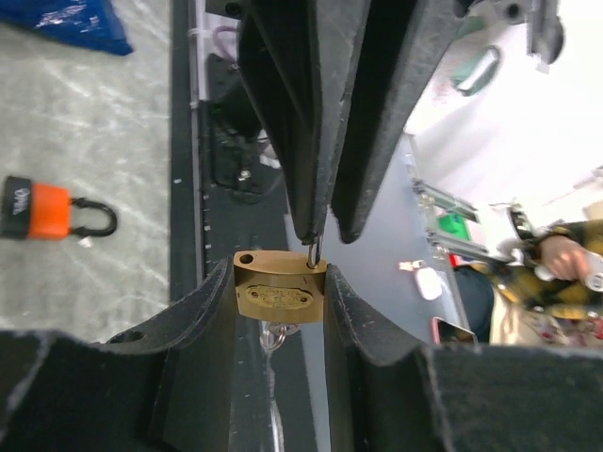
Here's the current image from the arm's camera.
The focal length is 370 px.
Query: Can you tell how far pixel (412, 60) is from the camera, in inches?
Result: About 3.9 inches from the camera.
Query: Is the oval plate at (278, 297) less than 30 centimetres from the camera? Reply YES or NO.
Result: YES
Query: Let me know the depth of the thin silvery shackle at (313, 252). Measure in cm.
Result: Approximately 14.0 centimetres.
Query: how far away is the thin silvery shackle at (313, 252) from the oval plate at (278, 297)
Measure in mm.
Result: Close to 24 millimetres.
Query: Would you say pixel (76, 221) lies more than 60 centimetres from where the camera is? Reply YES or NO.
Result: NO
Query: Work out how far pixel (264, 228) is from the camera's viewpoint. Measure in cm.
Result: Somewhere near 44.8 centimetres.
